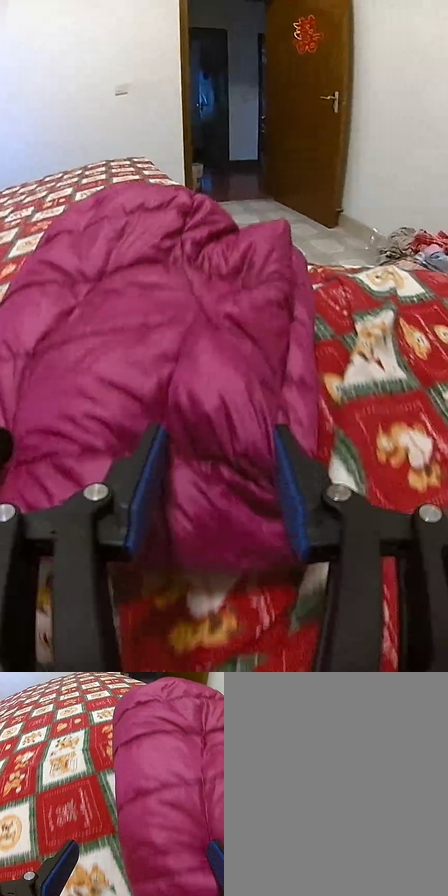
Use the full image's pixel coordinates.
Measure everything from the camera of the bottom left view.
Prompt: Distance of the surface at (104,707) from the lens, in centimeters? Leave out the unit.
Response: 40.5

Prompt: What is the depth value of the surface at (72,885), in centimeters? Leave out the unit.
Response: 12.7

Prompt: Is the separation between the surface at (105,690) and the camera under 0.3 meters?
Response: No.

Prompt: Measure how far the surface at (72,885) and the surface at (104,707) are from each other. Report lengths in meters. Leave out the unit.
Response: 0.402

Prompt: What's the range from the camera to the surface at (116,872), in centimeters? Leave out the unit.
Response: 13.2

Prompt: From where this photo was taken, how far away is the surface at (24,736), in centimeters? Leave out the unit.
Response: 36.3

